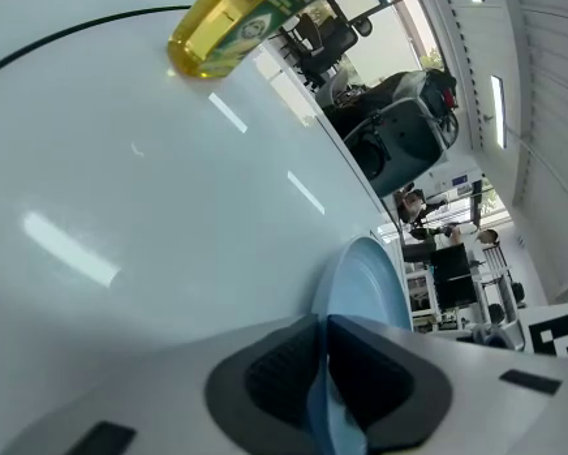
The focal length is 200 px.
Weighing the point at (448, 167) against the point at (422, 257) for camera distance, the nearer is the point at (422, 257).
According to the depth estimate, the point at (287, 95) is 0.236 meters from the camera.
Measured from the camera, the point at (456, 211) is 3.545 meters away.
